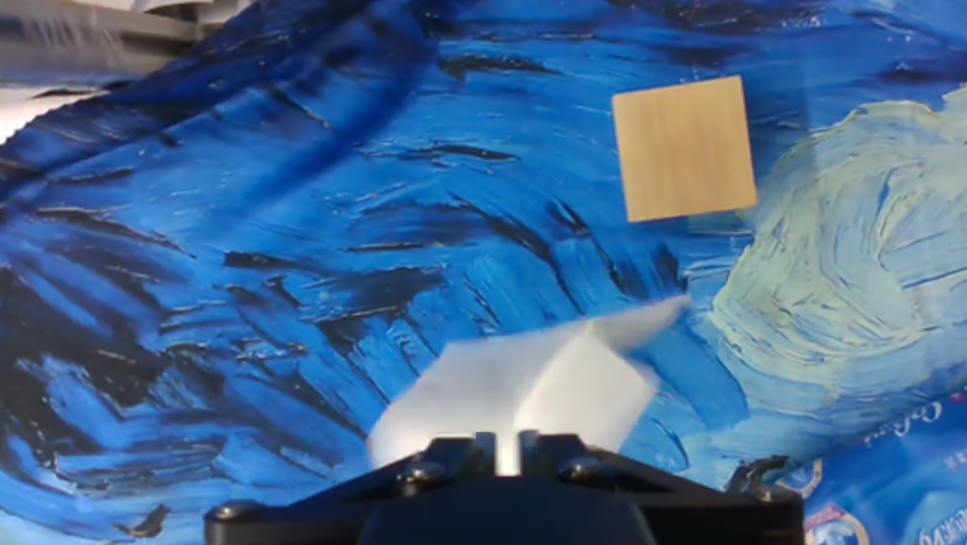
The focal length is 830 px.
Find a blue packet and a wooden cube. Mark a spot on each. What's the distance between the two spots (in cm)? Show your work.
Blue packet: pixel (930, 484), depth ≈ 40.2 cm
Wooden cube: pixel (684, 147), depth ≈ 38.2 cm
Difference across the image ≈ 20.0 cm
Depth difference = 40.2 - 38.2 = 2.0 cm
Distance = sqrt(difference across the image^2 + depth difference^2) = sqrt(20.0^2 + 2.0^2) = 20.1 cm
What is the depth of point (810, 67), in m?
0.42
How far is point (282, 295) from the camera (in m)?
0.47
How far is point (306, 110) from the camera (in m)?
0.45
